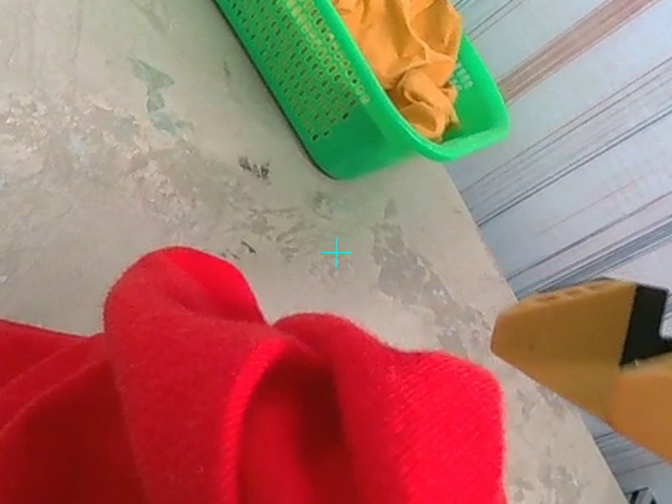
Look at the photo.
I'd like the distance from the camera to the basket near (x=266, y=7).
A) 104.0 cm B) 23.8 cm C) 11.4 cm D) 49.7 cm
D
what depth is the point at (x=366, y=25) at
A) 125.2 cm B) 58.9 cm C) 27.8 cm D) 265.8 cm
B
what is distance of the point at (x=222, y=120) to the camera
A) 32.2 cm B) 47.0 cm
B
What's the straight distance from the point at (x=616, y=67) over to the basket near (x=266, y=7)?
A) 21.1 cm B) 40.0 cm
B
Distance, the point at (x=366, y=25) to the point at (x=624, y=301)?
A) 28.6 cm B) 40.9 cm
B
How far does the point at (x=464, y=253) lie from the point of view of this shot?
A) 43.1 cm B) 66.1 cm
B
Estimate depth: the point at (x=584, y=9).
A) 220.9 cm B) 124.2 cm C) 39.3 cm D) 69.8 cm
D
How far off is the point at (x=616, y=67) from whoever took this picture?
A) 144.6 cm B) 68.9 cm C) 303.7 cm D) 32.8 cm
B
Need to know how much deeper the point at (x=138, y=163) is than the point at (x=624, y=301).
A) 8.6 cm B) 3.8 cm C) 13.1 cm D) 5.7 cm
C
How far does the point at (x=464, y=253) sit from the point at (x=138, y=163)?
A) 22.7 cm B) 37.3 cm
B
